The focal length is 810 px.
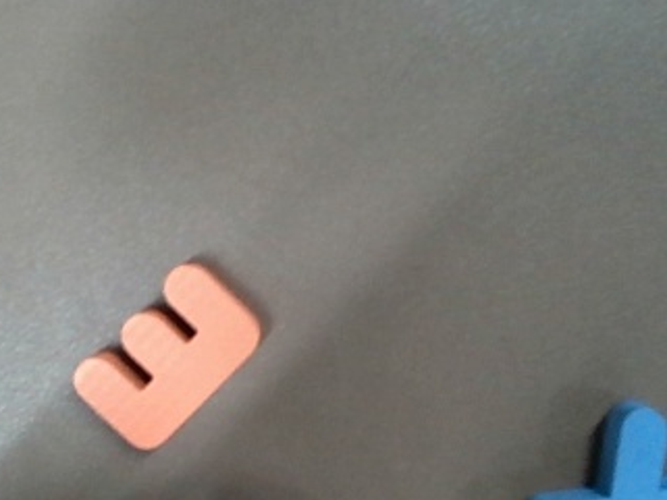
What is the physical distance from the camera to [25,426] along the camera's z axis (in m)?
0.15

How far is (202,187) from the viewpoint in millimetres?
147

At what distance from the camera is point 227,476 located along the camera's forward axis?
15.0 centimetres

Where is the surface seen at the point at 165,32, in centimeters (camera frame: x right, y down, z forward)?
(-3.0, -3.9, 14.6)

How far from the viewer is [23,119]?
0.475 ft

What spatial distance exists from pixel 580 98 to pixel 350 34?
4.3 centimetres

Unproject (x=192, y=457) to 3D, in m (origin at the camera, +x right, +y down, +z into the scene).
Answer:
(-0.027, 0.040, 0.149)

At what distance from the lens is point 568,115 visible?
15.1cm

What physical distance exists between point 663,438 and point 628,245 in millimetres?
36

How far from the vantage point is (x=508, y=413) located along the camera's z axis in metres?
0.15

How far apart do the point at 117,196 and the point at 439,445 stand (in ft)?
0.25

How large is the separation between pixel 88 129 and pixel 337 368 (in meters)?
0.06

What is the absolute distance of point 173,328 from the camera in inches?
5.59

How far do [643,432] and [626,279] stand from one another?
28 millimetres

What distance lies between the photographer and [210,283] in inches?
5.53

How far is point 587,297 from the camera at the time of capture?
0.15m

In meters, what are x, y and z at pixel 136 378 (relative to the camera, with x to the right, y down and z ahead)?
(-0.036, 0.023, 0.143)

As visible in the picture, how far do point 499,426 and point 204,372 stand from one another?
57 millimetres
